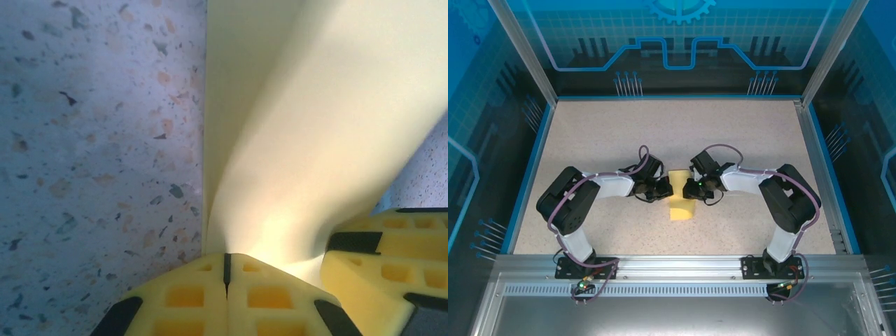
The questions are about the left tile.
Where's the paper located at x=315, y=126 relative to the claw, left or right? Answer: Looks like right.
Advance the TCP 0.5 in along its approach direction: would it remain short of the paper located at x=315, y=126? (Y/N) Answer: Y
